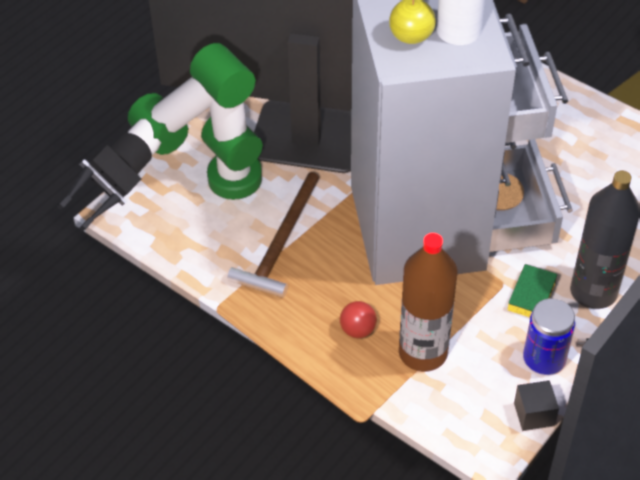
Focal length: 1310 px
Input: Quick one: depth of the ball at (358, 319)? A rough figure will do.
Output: 228 cm
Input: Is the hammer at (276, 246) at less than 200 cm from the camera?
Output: no
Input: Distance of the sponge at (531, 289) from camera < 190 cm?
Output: no
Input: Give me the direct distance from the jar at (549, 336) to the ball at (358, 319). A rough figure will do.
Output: 33 cm
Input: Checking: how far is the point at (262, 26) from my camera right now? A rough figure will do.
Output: 243 cm
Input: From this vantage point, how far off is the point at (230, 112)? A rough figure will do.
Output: 238 cm
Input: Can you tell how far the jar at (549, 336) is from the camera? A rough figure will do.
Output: 219 cm
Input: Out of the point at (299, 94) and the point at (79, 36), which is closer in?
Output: the point at (299, 94)
